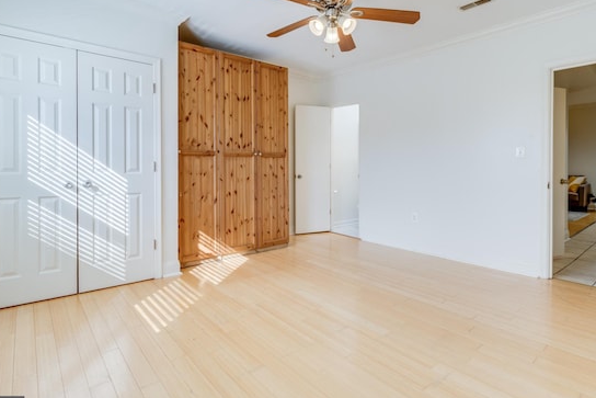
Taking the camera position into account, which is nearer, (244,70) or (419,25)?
(419,25)

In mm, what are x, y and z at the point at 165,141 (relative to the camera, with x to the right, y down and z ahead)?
(-1342, -584, 3317)

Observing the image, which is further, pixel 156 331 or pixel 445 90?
pixel 445 90

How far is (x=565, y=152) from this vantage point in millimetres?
4267

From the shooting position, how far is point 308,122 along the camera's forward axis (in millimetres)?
5369

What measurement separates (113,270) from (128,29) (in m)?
2.26

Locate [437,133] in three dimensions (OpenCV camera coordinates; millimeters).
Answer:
(1762, -834, 4093)

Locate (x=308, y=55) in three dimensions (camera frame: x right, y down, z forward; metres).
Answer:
(0.15, -2.00, 4.47)

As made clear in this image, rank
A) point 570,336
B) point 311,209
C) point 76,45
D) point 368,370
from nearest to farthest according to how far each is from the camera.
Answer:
point 368,370
point 570,336
point 76,45
point 311,209

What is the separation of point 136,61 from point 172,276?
7.04ft

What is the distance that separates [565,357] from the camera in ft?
6.46

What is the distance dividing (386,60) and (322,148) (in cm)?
169

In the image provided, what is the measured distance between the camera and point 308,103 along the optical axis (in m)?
5.57

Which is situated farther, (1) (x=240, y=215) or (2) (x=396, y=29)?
(1) (x=240, y=215)

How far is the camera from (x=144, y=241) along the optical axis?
3.25 metres

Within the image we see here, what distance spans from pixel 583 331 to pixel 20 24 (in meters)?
4.73

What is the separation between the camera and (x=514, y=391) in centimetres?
168

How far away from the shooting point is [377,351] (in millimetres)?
2043

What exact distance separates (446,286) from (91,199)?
337 centimetres

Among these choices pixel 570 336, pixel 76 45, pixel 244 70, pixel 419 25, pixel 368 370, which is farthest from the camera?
pixel 244 70

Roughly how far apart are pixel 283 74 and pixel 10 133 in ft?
10.1

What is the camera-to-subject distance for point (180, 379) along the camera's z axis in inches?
69.9

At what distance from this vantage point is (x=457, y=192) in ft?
13.0
